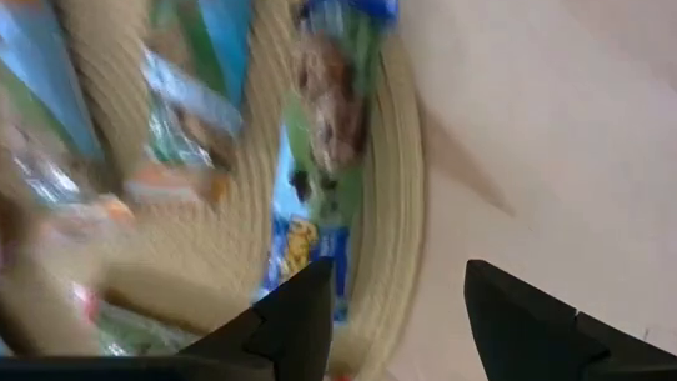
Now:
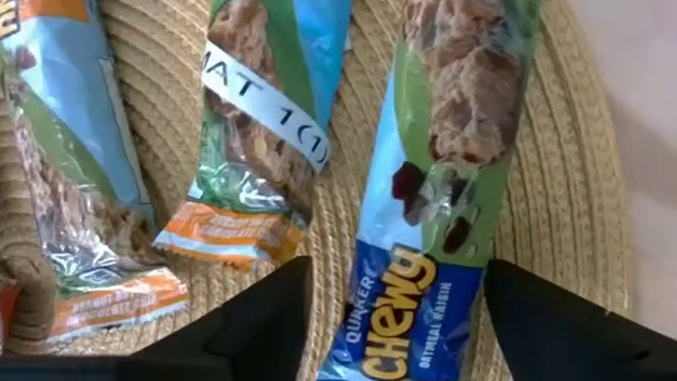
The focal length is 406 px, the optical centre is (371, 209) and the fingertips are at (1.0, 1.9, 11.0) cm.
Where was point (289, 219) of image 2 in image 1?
[215, 170]
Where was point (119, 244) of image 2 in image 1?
[79, 177]
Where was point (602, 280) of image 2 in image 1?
[409, 226]
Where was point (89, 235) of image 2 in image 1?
[54, 169]
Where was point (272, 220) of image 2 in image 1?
[204, 172]
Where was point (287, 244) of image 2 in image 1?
[215, 186]
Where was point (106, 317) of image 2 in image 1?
[71, 225]
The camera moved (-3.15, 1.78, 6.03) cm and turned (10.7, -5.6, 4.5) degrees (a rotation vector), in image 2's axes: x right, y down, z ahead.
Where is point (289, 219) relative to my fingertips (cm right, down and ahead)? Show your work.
Same point in image 1: (215, 170)
Lens distortion: small
Without the rotation = (215, 170) rotated by (-10.7, 5.6, -4.5) degrees = (259, 257)
Disparity in y = 257 - 219 = 38 px
Pixels from centre = 257 - 209 = 48 px
Depth = (focal length * move down - pixels from centre * move ahead) / disparity = (406 * 1.78 - 48 * 6.03) / 38 = (722.68 - 289.44) / 38 = 433.24 / 38 = 11.4 cm
Right of the camera = (x - centre x) * depth / focal length = (289 - 371) * 11.4 / 406 = -2.3 cm
Down from the camera = (y - centre y) * depth / focal length = (219 - 209) * 11.4 / 406 = 0.3 cm
From the fingertips = (right, down, depth) - fingertips = (-2.3, 0.3, 11.4) - (1.0, 1.9, 11.0) = (-3.3, -1.6, 0.4) cm
Between the fingers? maybe
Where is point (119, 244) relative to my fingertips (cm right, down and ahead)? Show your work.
Same point in image 1: (79, 177)
Lens distortion: small
Without the rotation = (79, 177) rotated by (-10.7, 5.6, -4.5) degrees = (135, 273)
Disparity in y = 273 - 244 = 29 px
Pixels from centre = 273 - 209 = 64 px
Depth = (focal length * move down - pixels from centre * move ahead) / disparity = (406 * 1.78 - 64 * 6.03) / 29 = (722.68 - 385.92) / 29 = 336.76 / 29 = 11.6 cm
Right of the camera = (x - centre x) * depth / focal length = (119 - 371) * 11.6 / 406 = -7.2 cm
Down from the camera = (y - centre y) * depth / focal length = (244 - 209) * 11.6 / 406 = 1.0 cm
From the fingertips = (right, down, depth) - fingertips = (-7.2, 1.0, 11.6) - (1.0, 1.9, 11.0) = (-8.2, -0.9, 0.6) cm
Between the fingers? no
